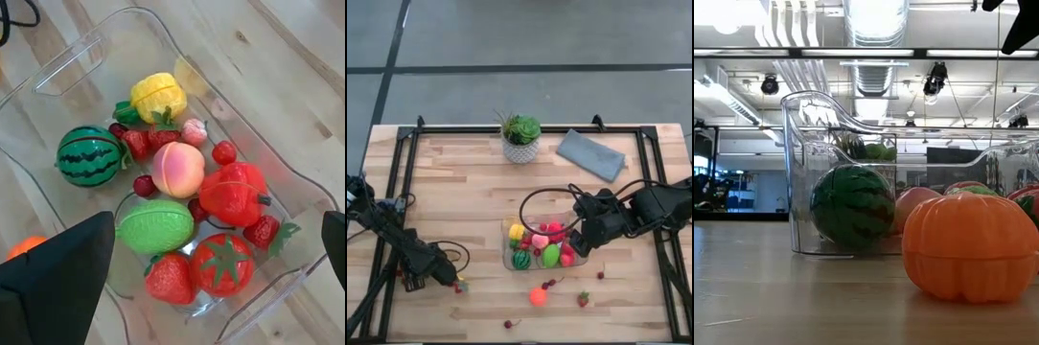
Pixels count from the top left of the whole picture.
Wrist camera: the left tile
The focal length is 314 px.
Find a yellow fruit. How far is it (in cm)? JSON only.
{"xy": [159, 95], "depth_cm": 30.8}
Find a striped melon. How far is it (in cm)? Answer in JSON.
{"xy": [89, 156], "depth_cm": 29.4}
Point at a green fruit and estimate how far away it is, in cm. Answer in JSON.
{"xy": [156, 226], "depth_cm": 27.8}
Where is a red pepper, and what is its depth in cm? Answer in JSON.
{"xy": [233, 193], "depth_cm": 26.9}
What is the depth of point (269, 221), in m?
0.28
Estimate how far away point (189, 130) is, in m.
0.32
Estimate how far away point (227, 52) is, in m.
0.36
